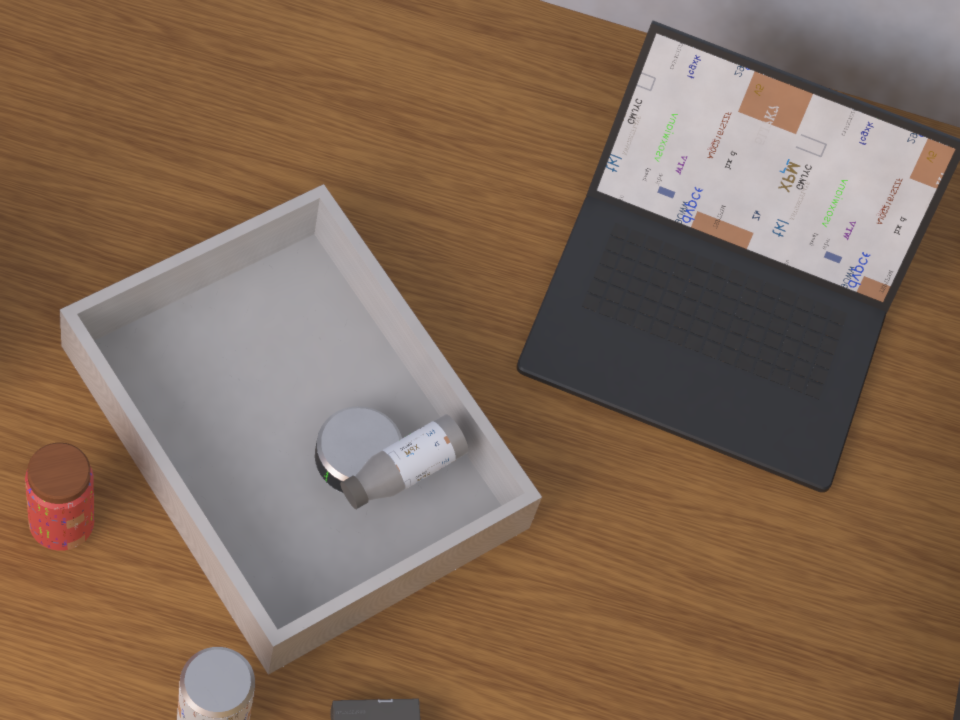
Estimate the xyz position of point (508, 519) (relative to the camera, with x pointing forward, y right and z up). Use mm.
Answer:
(2176, 27, -153)

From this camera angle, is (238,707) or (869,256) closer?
(238,707)

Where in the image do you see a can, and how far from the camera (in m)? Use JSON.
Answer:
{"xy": [216, 686], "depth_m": 1.997}

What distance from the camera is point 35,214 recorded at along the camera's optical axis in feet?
7.64

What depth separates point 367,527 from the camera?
7.276ft

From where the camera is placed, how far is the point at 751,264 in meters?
2.41

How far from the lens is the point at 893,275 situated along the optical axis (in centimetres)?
238.4

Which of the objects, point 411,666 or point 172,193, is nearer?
point 411,666

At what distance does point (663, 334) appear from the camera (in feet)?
7.72

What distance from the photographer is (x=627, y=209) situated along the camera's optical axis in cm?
241.9

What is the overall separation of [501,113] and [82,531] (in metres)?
0.67

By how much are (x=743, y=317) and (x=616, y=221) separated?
170 mm

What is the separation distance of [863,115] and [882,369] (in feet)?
0.90

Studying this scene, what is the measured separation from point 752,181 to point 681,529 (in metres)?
0.38

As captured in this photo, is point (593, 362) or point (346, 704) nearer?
point (346, 704)

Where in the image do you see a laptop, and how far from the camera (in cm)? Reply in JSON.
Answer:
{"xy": [738, 256], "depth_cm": 241.3}

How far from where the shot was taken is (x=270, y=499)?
7.274 feet

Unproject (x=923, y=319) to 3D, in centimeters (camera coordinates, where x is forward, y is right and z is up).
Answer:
(242.4, 47.3, 4.3)

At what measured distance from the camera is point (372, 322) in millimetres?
2324
